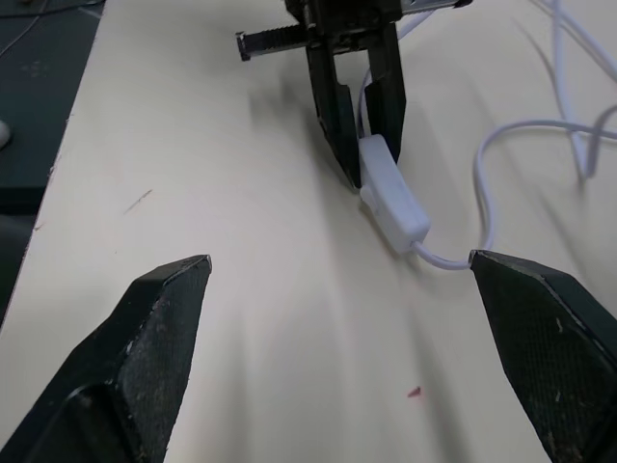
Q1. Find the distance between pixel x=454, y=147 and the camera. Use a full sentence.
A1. Along the camera's viewing axis, pixel x=454, y=147 is 23.3 centimeters out.

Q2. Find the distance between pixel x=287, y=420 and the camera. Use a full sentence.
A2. Along the camera's viewing axis, pixel x=287, y=420 is 14.7 centimeters out.

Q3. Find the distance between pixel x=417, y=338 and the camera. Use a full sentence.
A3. Along the camera's viewing axis, pixel x=417, y=338 is 17.2 centimeters out.

